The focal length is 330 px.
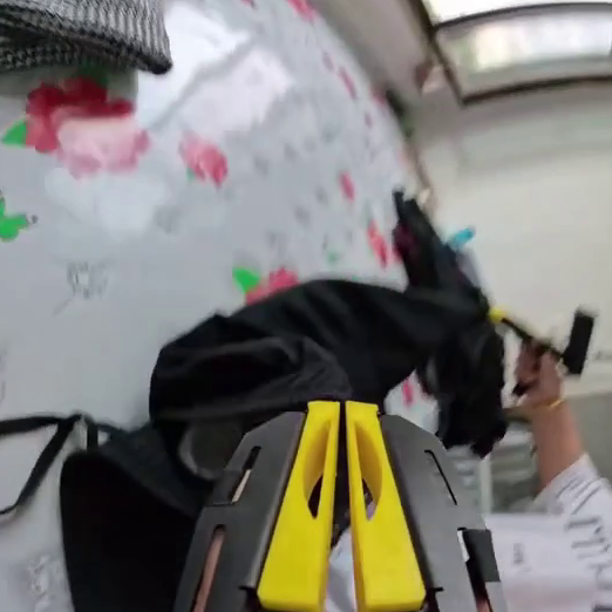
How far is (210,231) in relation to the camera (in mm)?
426

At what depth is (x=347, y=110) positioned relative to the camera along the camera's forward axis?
1.13 metres

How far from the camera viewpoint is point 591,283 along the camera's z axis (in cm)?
150.7

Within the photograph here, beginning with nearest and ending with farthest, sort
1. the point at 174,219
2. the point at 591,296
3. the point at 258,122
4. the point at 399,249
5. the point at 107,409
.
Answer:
the point at 107,409
the point at 174,219
the point at 258,122
the point at 399,249
the point at 591,296

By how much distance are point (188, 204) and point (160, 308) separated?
5.92 inches

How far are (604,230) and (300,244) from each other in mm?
1997

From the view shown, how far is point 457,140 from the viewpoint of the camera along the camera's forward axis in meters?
2.02

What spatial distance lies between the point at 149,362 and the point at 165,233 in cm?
15.1

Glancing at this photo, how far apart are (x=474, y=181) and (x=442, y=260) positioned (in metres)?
1.19

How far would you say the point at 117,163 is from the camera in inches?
13.22

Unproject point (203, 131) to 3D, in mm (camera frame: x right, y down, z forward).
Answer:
(-155, -268, 468)

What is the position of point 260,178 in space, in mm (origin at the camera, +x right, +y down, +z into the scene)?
(-78, -218, 556)

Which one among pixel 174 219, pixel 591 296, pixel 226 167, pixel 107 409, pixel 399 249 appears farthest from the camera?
pixel 591 296

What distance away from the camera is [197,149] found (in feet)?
1.47

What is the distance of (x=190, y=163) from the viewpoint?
431 mm

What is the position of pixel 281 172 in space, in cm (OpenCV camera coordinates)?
(-4.9, -25.4, 61.9)

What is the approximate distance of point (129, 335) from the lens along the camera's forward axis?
0.29 m

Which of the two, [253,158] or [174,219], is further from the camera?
[253,158]

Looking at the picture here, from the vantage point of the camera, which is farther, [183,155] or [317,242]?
[317,242]

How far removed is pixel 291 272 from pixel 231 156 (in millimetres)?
212

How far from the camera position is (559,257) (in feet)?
5.35

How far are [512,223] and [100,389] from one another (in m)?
2.20

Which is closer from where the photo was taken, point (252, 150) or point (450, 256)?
point (252, 150)
